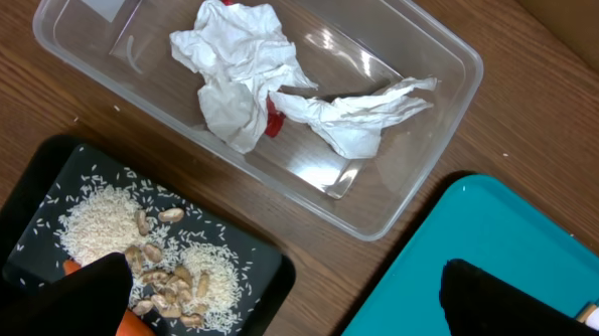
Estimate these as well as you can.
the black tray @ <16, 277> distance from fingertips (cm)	37.3
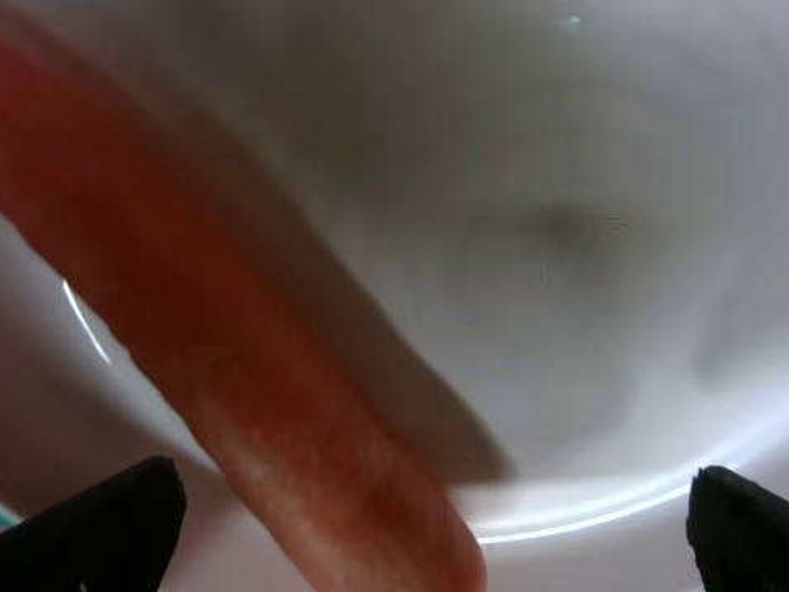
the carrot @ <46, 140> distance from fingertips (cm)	7.8
